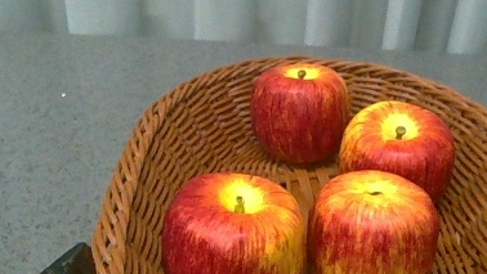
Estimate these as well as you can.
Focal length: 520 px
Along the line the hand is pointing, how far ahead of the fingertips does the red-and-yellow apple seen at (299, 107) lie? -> Moving straight along its axis, the tool tip reaches the level of the red-and-yellow apple seen at (299, 107) after 230 millimetres.
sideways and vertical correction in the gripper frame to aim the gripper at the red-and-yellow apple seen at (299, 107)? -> The in-plane displacement from the gripper axis to the red-and-yellow apple seen at (299, 107) amounts to 21 millimetres right and 82 millimetres down.
